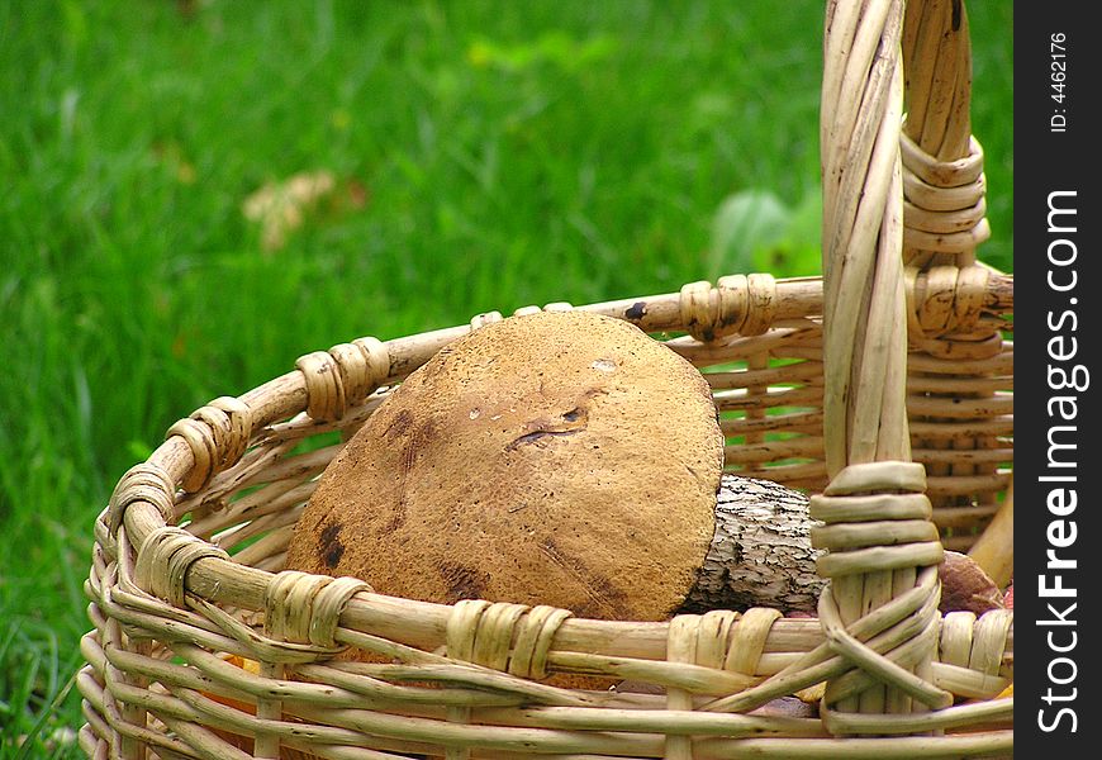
distance camera to the mushroom stem: 570 millimeters.
the mushroom stem width estimate: 38 millimeters.
length estimate for the tan mushroom cap at pixel 527,475: 118 millimeters.
